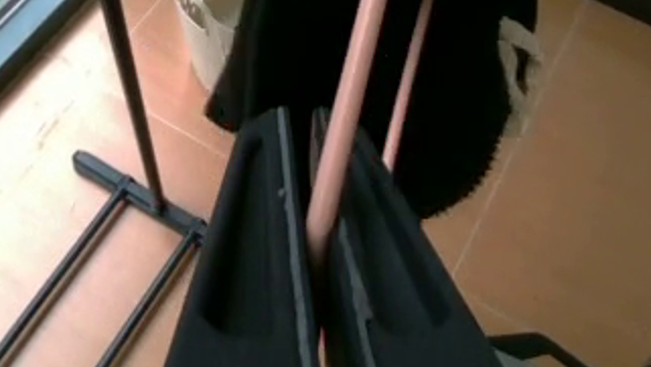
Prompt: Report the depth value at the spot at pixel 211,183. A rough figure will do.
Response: 127 cm

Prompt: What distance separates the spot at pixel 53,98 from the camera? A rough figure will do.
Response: 130 cm

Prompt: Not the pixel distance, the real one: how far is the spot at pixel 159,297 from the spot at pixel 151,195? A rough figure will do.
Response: 19 cm

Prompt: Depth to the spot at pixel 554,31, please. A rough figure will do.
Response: 156 cm

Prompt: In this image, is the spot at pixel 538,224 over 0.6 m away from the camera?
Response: yep

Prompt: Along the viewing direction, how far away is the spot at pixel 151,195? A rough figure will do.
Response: 121 cm

